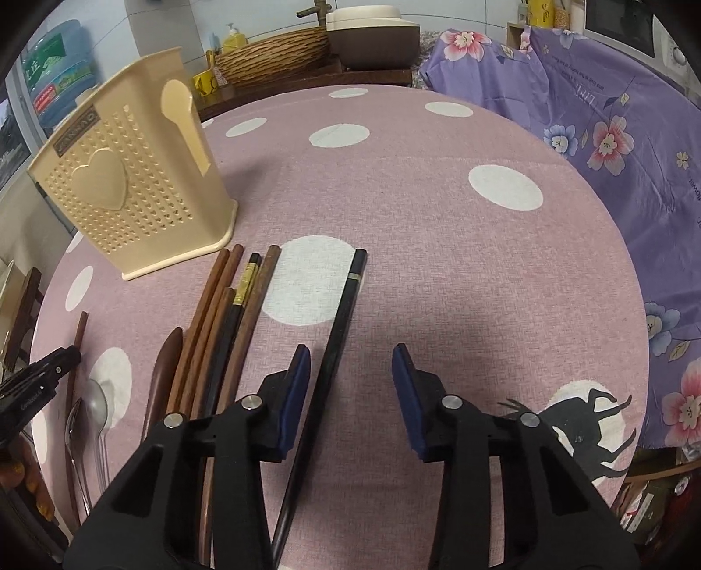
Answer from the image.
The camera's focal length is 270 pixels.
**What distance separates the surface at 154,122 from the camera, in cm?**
The distance between the lens and the surface at 154,122 is 10.1 centimeters.

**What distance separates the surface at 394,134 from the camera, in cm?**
The distance between the lens and the surface at 394,134 is 26.6 centimeters.

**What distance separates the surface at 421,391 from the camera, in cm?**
The distance between the lens and the surface at 421,391 is 8.4 centimeters.

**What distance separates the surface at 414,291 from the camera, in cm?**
The distance between the lens and the surface at 414,291 is 15.1 centimeters.

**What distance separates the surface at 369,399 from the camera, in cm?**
The distance between the lens and the surface at 369,399 is 12.0 centimeters.

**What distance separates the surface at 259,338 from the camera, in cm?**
The distance between the lens and the surface at 259,338 is 14.5 centimeters.

